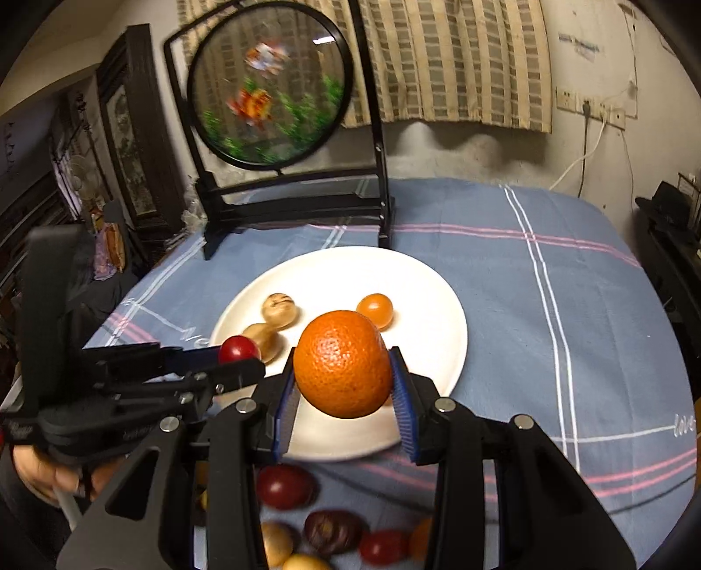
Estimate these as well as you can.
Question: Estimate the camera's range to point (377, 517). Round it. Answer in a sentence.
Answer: From where the picture was taken, point (377, 517) is about 6in away.

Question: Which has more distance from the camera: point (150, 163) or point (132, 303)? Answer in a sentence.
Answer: Of point (132, 303) and point (150, 163), the more remote from the camera is point (150, 163).

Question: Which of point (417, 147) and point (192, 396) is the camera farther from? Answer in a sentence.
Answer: Of point (417, 147) and point (192, 396), the one with the larger depth is point (417, 147).

